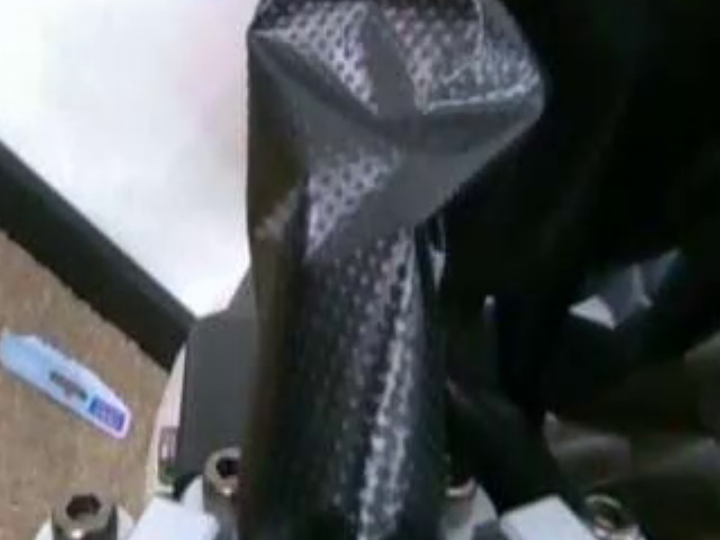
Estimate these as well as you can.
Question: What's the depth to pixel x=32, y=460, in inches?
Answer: Approximately 17.3 inches.

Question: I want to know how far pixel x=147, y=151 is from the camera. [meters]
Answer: Depth: 0.424 meters.

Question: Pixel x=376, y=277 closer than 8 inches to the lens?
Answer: yes

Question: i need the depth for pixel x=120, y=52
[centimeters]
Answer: About 37.7 centimeters.

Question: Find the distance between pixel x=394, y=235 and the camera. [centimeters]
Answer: Around 8.6 centimeters.

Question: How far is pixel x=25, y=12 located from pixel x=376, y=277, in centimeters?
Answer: I'd say 34.4 centimeters.

